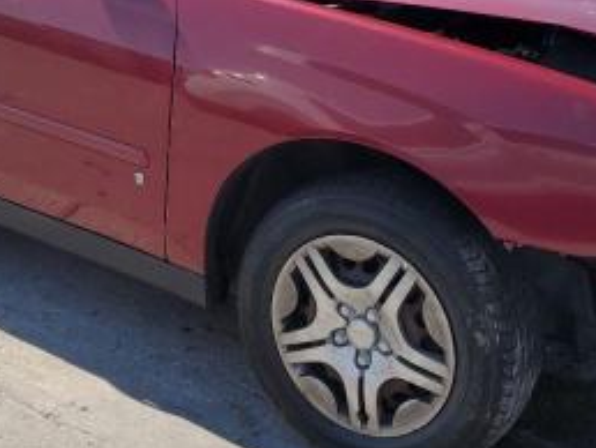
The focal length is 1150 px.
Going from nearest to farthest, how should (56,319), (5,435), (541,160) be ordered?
1. (541,160)
2. (5,435)
3. (56,319)

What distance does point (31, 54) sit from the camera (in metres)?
3.16

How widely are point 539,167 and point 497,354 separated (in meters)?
0.45

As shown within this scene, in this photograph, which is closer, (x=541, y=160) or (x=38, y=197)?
(x=541, y=160)

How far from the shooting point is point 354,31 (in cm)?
270

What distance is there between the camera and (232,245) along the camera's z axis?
3165mm

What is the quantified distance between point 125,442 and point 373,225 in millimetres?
905

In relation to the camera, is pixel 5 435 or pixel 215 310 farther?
pixel 215 310

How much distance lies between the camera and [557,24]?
256 centimetres

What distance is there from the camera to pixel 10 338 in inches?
138

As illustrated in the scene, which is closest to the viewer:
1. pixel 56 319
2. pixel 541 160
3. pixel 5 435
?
pixel 541 160

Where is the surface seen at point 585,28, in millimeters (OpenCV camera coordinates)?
(635, -433, 2545)

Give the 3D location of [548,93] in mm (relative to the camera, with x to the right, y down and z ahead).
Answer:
(545, -286, 2512)

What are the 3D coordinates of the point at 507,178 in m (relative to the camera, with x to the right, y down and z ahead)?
(0.46, -0.10, 2.54)

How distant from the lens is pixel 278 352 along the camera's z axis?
9.84 ft

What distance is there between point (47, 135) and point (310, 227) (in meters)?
0.89

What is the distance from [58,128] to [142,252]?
423 mm

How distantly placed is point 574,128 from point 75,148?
4.63 ft

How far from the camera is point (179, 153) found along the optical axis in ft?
9.82

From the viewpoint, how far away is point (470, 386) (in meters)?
2.70

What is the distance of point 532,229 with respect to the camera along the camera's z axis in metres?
2.54

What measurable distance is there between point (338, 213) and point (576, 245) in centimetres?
56
